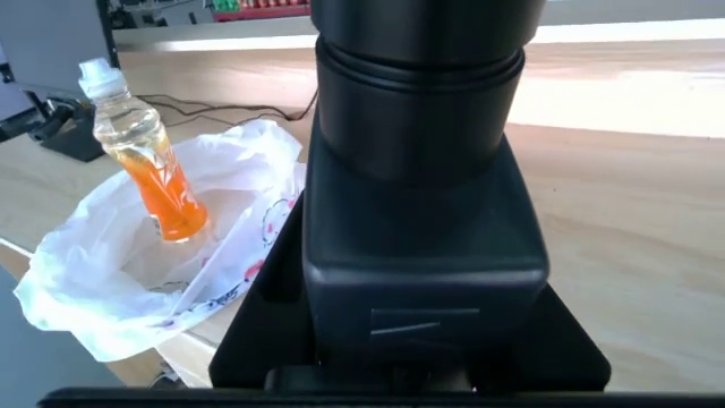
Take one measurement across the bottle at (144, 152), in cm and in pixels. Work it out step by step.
Real size ≈ 20.9 cm
Edges: (85, 62), (197, 232)
Size in pixels = √((197 − 85)² + (232 − 62)²) = 204 px
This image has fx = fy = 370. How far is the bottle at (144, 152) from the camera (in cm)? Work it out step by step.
Distance from the camera = focal length × real size ÷ size in pixels = 370 × 20.9 ÷ 204 = 37.9 cm
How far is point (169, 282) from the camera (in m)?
0.40
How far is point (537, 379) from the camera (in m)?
0.07
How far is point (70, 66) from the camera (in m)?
0.73
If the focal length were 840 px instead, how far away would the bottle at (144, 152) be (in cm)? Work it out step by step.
Distance from the camera = focal length × real size ÷ size in pixels = 840 × 20.9 ÷ 204 = 86.1 cm
